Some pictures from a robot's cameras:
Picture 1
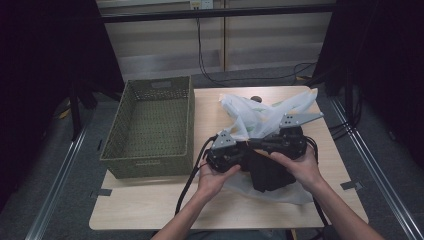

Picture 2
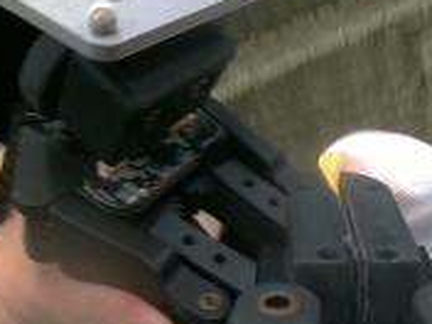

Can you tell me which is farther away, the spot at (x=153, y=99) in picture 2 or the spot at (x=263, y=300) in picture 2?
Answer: spot at (x=153, y=99) in picture 2
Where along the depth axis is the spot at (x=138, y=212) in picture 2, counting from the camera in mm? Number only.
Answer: 158
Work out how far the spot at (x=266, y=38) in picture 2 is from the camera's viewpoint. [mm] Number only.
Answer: 559
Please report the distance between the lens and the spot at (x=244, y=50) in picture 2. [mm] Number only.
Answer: 555
